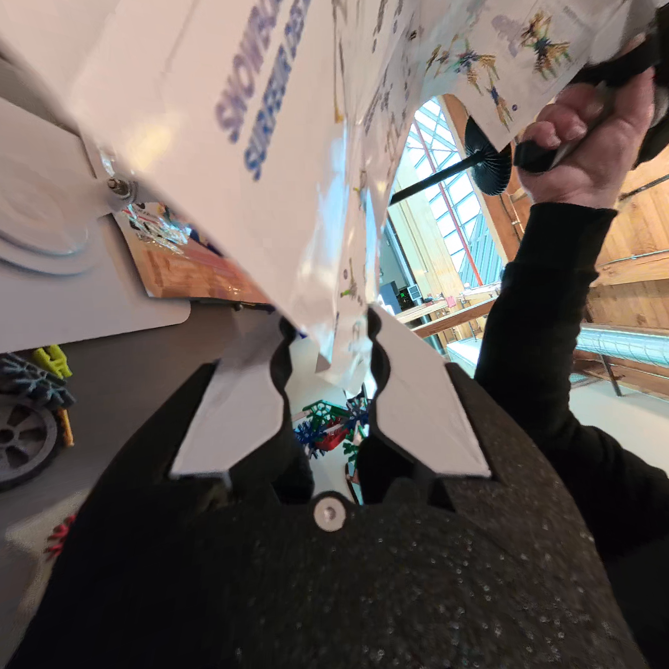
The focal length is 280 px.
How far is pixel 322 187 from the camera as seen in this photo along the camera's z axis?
0.085 metres

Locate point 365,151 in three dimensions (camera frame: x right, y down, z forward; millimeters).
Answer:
(14, -81, 124)

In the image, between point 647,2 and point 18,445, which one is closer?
point 18,445

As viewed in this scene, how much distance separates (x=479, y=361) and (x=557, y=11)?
0.349 m

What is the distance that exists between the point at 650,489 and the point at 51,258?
1.906 ft

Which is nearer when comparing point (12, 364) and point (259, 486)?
point (259, 486)

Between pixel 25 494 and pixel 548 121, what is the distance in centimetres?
49.9

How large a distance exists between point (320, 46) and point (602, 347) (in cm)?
302.6

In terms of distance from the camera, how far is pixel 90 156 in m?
0.232

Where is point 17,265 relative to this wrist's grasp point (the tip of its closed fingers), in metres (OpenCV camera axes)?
(-0.175, -0.022, 0.003)

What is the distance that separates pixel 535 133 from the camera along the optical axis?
0.299 meters

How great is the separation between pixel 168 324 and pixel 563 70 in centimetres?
44.3

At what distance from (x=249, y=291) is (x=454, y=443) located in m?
0.356

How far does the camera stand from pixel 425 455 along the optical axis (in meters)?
0.065

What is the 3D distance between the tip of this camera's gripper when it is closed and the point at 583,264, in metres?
0.323

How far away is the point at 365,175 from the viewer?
0.128 metres

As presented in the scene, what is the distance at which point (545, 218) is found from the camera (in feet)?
1.038

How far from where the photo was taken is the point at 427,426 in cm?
7.2

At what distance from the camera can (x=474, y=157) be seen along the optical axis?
1381mm

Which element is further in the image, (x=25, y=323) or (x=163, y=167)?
(x=25, y=323)

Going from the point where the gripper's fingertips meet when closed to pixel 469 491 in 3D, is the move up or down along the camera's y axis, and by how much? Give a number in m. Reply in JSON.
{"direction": "down", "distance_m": 0.048}

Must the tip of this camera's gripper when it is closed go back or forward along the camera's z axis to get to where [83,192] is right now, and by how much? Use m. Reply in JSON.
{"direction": "forward", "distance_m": 0.060}

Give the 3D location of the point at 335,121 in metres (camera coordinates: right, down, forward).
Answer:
(0.000, -0.069, 0.091)

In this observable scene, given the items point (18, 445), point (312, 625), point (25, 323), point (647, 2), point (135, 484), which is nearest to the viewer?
point (312, 625)

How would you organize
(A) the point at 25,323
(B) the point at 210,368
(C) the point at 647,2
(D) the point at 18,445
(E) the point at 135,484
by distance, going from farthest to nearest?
(C) the point at 647,2
(A) the point at 25,323
(D) the point at 18,445
(B) the point at 210,368
(E) the point at 135,484

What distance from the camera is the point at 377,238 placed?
15.0cm

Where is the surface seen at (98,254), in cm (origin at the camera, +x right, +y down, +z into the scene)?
(-17.1, -5.8, 20.3)
